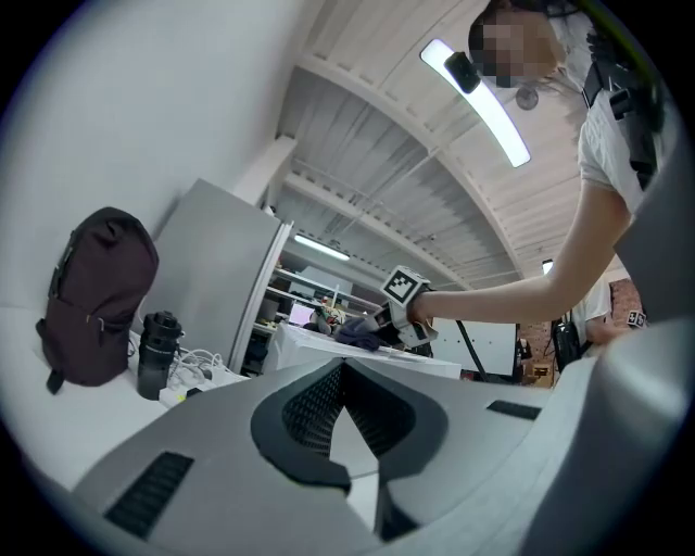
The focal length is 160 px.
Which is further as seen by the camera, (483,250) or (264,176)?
(483,250)

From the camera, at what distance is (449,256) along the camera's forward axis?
123.84 inches

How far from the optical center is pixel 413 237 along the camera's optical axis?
114.92 inches

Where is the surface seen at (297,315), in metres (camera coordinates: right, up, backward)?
(-0.892, -0.727, -2.874)

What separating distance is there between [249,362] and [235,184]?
7.229ft

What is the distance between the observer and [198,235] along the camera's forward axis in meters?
0.56

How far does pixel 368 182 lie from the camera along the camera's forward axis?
6.734 feet

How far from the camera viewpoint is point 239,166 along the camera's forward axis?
1.04 meters

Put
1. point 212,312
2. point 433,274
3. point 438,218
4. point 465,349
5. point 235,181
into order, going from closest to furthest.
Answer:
point 212,312 < point 235,181 < point 465,349 < point 438,218 < point 433,274

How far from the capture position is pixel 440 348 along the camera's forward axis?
205.5 centimetres

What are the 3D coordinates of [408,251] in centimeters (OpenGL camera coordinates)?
(121.5, 47.2, -301.9)

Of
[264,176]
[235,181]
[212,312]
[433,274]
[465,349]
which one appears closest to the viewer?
[212,312]

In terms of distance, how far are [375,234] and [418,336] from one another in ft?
9.95

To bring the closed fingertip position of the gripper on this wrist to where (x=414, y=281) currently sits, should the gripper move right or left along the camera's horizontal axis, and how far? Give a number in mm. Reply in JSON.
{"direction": "right", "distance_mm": 120}

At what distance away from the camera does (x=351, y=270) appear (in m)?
4.48

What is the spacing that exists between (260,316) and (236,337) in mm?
2342

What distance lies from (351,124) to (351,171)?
620 millimetres

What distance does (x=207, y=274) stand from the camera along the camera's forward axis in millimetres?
577

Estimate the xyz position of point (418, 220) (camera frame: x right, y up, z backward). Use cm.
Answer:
(119.1, 89.9, -247.5)

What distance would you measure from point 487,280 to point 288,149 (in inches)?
194.66

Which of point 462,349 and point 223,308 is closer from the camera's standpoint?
point 223,308

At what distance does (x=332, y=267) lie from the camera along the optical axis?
424.6cm

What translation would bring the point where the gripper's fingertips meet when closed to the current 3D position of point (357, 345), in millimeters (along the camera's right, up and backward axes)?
(19, -105, -242)

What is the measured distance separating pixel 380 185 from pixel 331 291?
7.948ft

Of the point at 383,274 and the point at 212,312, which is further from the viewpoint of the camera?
the point at 383,274

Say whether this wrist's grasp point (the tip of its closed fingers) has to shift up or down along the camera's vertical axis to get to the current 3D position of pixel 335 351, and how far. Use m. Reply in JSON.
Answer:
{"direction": "down", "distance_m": 0.056}

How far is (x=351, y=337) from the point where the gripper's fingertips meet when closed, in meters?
0.27
